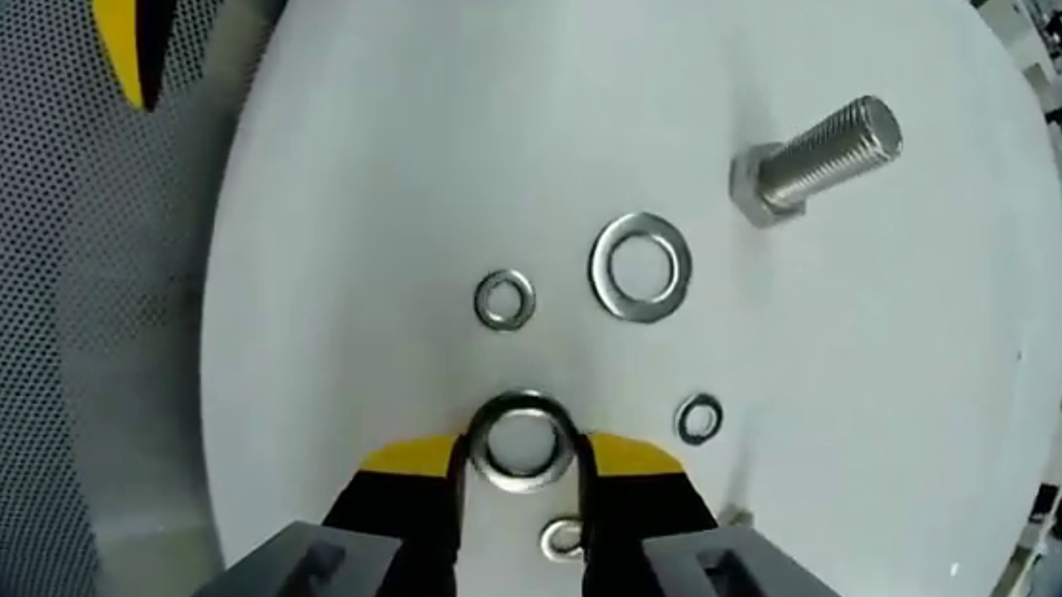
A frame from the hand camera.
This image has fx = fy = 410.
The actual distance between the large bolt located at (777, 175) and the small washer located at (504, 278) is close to 10 centimetres.
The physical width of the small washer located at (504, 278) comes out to 2 centimetres.
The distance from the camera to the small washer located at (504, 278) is 13 centimetres.
